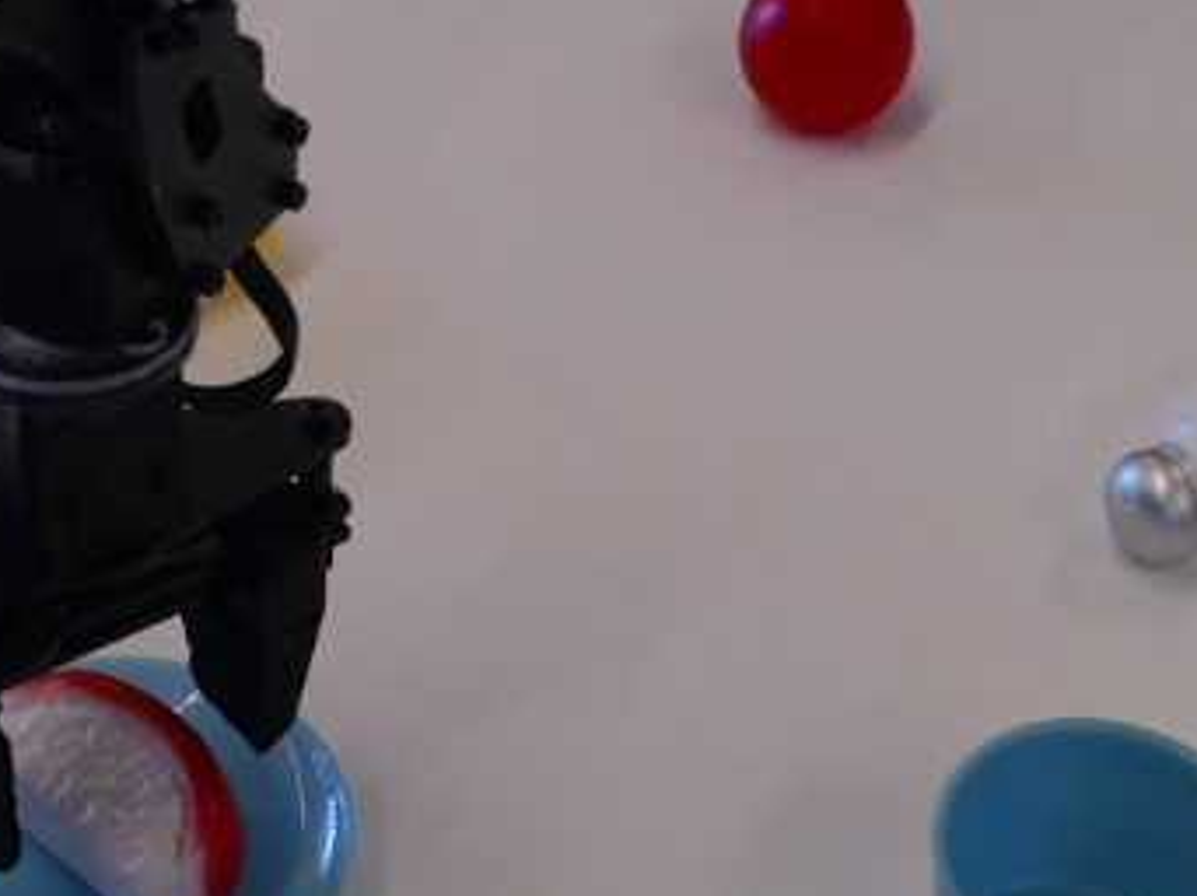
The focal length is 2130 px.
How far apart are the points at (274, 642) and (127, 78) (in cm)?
13.6
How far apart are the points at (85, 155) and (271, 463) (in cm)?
8.6
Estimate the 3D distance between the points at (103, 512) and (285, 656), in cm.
6.2
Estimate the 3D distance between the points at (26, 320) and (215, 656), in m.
0.110
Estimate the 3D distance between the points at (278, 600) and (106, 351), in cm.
7.9
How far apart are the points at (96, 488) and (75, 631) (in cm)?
3.8
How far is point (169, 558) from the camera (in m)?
0.378
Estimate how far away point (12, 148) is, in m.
0.295
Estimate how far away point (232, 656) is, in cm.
40.2
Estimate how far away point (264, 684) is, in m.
0.396
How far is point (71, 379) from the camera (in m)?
0.313
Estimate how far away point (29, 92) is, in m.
0.304
